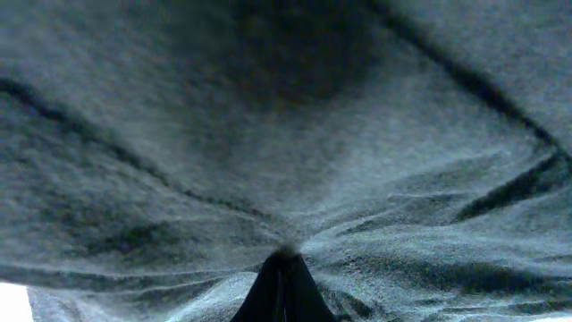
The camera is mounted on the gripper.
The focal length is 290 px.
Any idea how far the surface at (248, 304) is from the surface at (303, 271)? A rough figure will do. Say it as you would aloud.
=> Two centimetres
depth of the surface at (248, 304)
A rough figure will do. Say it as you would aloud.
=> Six centimetres
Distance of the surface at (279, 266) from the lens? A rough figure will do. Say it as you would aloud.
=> Eight centimetres
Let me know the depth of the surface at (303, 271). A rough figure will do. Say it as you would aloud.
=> Eight centimetres
